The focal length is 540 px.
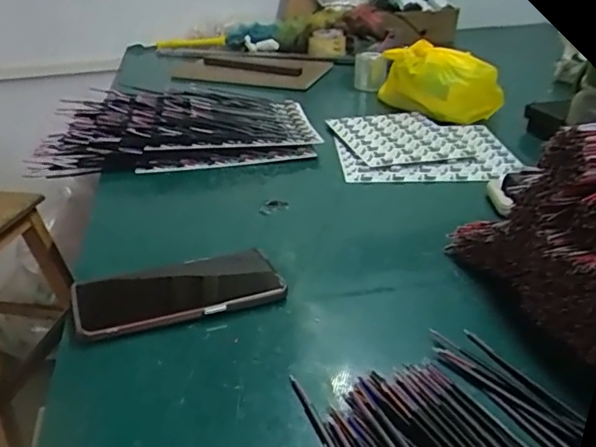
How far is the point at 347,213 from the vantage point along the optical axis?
0.683 metres

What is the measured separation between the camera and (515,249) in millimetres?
431

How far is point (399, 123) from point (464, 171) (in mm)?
180

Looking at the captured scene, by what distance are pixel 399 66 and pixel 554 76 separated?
0.345 metres

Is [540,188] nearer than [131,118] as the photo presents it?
Yes

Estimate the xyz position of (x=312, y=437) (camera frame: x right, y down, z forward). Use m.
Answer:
(0.008, 0.128, 0.321)

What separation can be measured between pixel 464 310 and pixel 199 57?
3.270 ft

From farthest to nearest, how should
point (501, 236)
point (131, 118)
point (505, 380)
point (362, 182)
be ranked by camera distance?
point (131, 118) > point (362, 182) > point (501, 236) > point (505, 380)

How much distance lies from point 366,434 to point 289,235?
1.402 feet

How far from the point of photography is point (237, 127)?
0.751m

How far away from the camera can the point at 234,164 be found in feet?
2.364

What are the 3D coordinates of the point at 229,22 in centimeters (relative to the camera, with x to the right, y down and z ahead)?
(-17.8, -52.0, 138.6)

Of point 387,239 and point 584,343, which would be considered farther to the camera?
point 387,239

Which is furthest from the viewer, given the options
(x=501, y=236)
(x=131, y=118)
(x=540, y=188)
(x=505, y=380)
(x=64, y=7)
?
(x=64, y=7)

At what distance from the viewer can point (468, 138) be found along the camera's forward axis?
0.763 m

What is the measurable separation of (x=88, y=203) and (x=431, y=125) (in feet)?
3.050

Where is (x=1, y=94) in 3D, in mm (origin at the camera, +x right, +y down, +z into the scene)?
(-792, -343, 1433)

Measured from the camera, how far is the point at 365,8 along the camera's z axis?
1.237 m

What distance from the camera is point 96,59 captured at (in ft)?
4.609

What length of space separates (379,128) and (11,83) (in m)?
1.116

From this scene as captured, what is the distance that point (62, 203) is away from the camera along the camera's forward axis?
4.495 feet

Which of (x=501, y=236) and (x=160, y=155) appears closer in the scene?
(x=501, y=236)

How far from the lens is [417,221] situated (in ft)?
2.169
